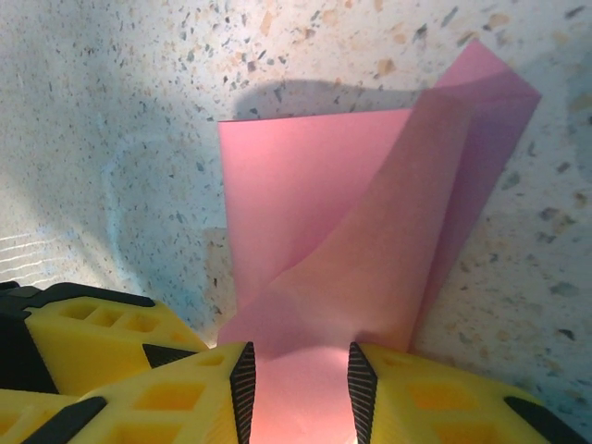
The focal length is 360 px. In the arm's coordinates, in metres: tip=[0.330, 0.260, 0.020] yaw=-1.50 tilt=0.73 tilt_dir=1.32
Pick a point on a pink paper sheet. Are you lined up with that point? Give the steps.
Pink paper sheet: pixel (354, 208)
Where the gripper would land if lowered straight down: (320, 347)
Offset right in the image ≈ 0.009 m
Offset up in the image ≈ 0.039 m
Image right, in the arm's axes = (cos(yaw), sin(yaw)) = (cos(-1.50), sin(-1.50)) = (0.071, -0.997)
Image up, in the arm's axes = (-sin(yaw), cos(yaw)) = (0.997, 0.071)
Move = offset right × image right + offset up × image up = 0.009 × (0.071, -0.997) + 0.039 × (0.997, 0.071) = (0.040, -0.006) m
New position = tip + move = (0.330, 0.260) + (0.040, -0.006) = (0.370, 0.254) m
Distance to move = √(0.040² + (-0.006)²) = 0.040 m
Lined up (within 0.02 m)? 0.040 ≥ 0.02, so no
